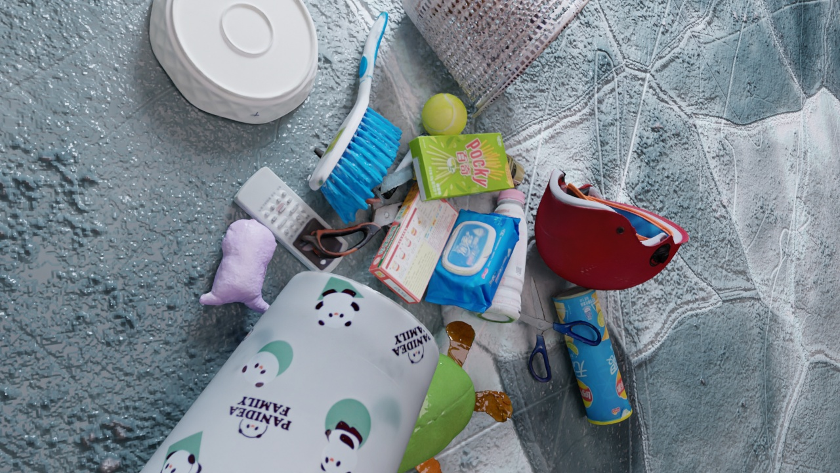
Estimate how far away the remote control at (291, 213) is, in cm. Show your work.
Opposite edges: (245, 181), (336, 266)
Actual span across the view ~ 15.3 cm
Span in pixels = sqrt((336 - 245)**2 + (266 - 181)**2) = 125 px
Focal length ~ 600 px
Distance = focal length * actual span / span in pixels = 600 * 15.3 / 125 = 73.4 cm
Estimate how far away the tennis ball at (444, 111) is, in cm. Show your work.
Opposite edges: (421, 114), (467, 114)
Actual span across the view ~ 6.6 cm
Span in pixels = 467 - 421 = 46 px
Distance = focal length * actual span / span in pixels = 600 * 6.6 / 46 = 86.1 cm
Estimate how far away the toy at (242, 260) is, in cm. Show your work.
Opposite edges: (245, 219), (234, 302)
Actual span across the view ~ 9.7 cm
Span in pixels = sqrt((245 - 234)**2 + (302 - 219)**2) = 84 px
Distance = focal length * actual span / span in pixels = 600 * 9.7 / 84 = 69.3 cm
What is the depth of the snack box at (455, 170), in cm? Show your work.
Opposite edges: (414, 169), (507, 157)
Actual span across the view ~ 13.1 cm
Span in pixels = sqrt((507 - 414)**2 + (169 - 157)**2) = 94 px
Distance = focal length * actual span / span in pixels = 600 * 13.1 / 94 = 83.6 cm
